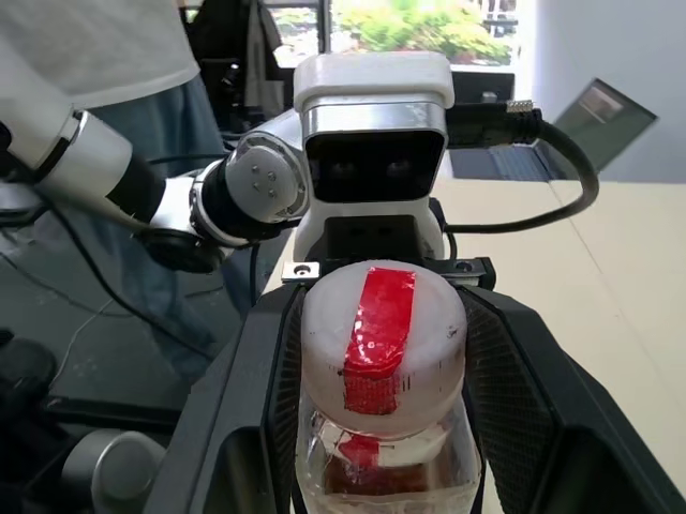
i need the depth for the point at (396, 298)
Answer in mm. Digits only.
92
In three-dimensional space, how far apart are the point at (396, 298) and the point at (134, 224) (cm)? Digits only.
27.3
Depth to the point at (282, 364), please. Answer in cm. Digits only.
6.8
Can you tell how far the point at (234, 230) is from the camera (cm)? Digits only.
31.6
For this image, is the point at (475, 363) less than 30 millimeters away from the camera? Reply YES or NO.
NO
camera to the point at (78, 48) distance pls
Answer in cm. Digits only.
60.2
